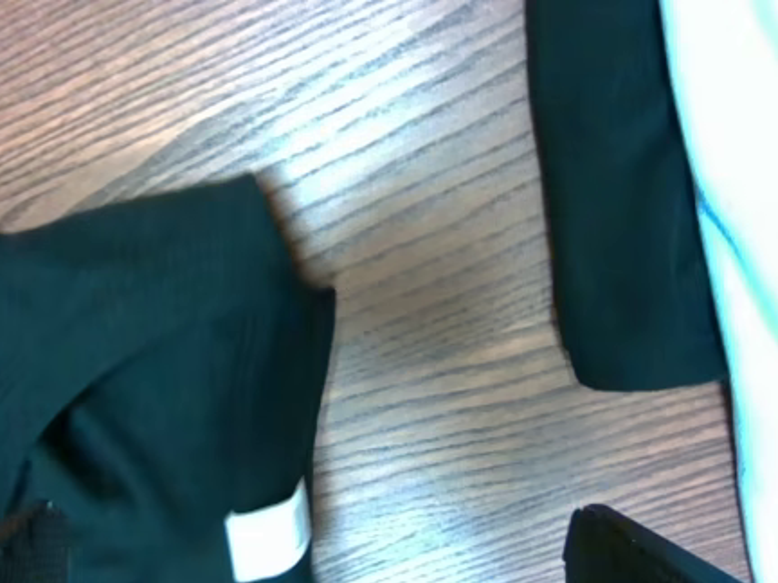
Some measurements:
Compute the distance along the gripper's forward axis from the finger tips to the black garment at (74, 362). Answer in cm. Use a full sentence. Counting only the direction the gripper points, the black garment at (74, 362) is ahead of the jaw tips by 14.7 centimeters.
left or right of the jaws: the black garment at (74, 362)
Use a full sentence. To reach the black garment at (74, 362), the hand has to go left.
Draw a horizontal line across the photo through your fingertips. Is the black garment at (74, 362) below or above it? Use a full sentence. In the photo, the black garment at (74, 362) is above the fingertips.
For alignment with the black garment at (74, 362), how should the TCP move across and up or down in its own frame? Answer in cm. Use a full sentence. The alignment correction needed for the black garment at (74, 362) in the tool frame is 10.4 centimeters left and 4.9 centimeters down.
